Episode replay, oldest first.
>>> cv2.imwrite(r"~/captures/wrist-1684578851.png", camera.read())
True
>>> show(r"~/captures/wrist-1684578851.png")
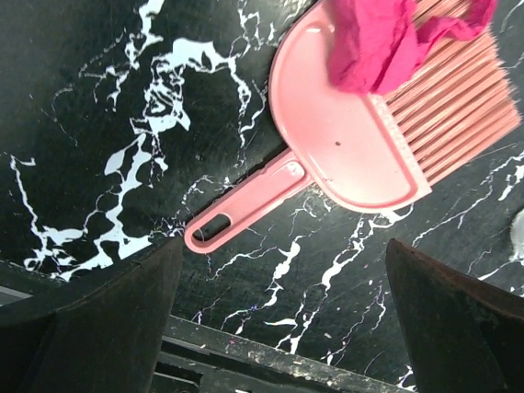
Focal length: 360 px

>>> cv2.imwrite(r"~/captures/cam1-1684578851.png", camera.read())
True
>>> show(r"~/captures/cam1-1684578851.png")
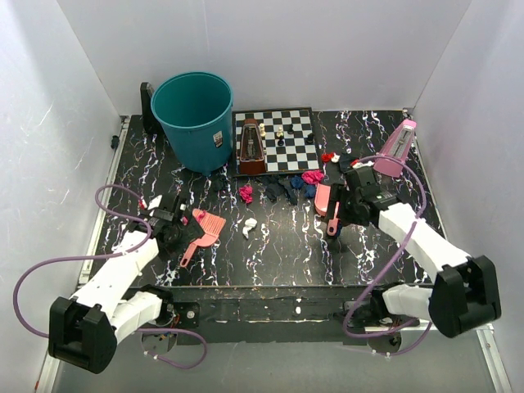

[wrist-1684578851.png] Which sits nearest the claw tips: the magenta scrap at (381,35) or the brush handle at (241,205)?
The brush handle.

